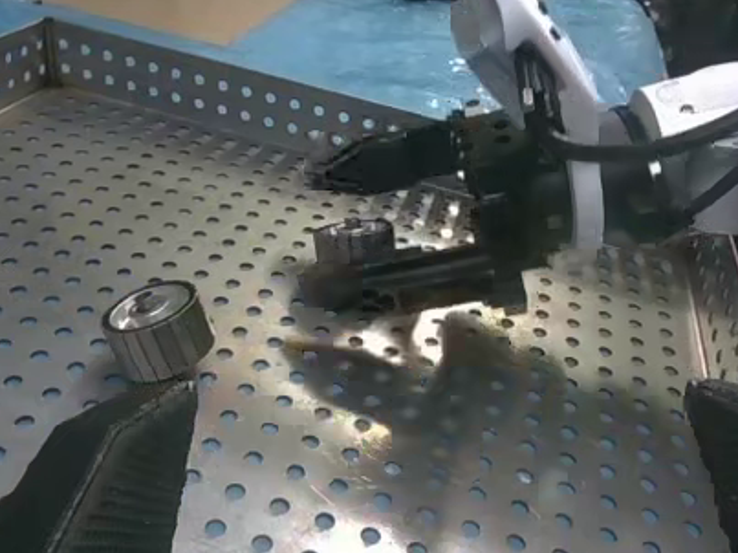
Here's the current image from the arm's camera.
What distance is the spot at column 22, row 216 from the camera at? Use millimeters. Number only.
343

What distance is the spot at column 394, row 480 from the camera at? Use millimeters. Number only.
240

What distance is the spot at column 6, row 90 from the camera at? Use millimeters. Number only.
434

What distance is the spot at column 561, row 438 from the camera at? Use millimeters. Number only.
271

What distance is the spot at column 260, row 107 from the camera at? Use millimeters. Number only.
448

What distance is the spot at column 473, row 535 from the camera at? Use millimeters. Number only.
227

